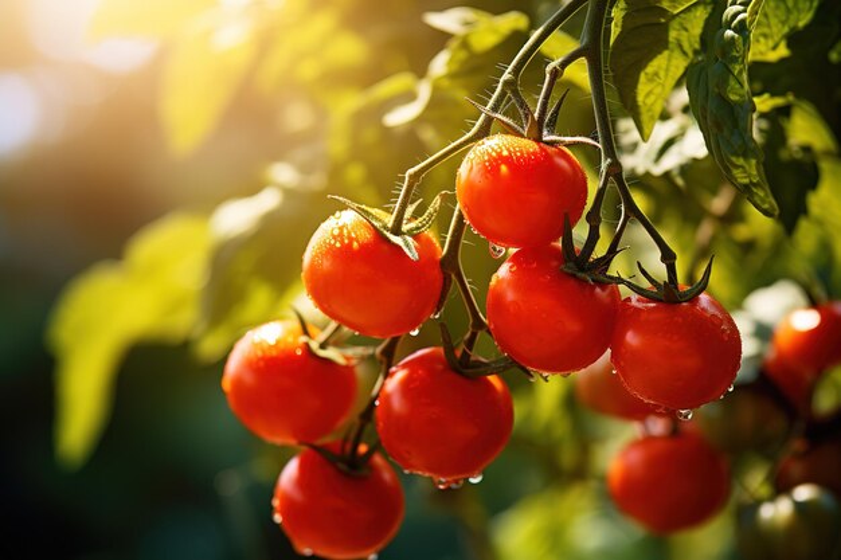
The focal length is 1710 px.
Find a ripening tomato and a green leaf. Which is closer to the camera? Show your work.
Ripening tomato: at (371, 277), depth ≈ 37.5 cm
Green leaf: at (120, 322), depth ≈ 59.9 cm
Comparison: 37.5 < 59.9
Closer to the camera: ripening tomato
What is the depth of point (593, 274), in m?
0.369
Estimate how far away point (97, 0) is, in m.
0.604
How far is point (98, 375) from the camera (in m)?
0.606
